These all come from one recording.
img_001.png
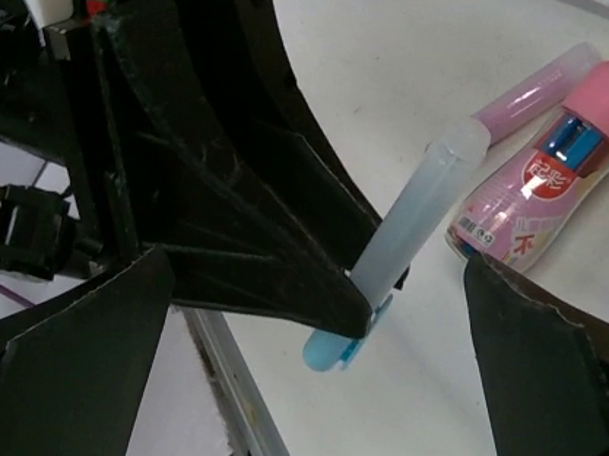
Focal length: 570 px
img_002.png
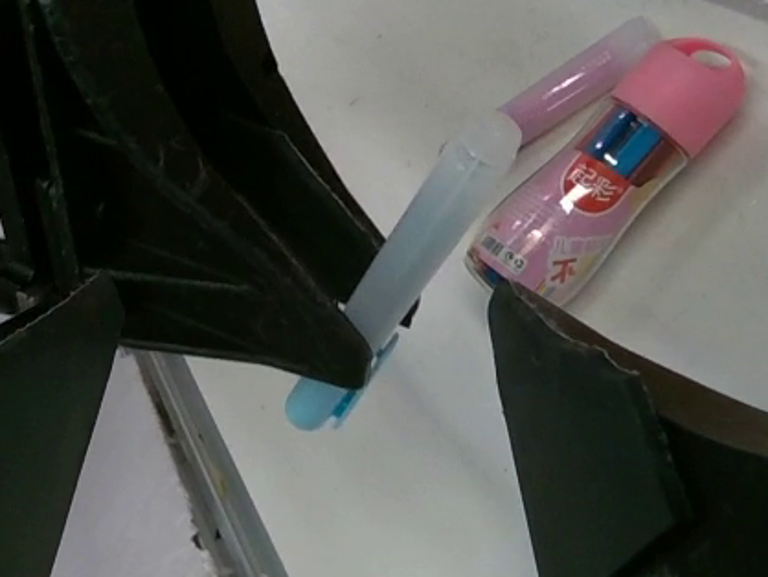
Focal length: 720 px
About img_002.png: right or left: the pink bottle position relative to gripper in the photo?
right

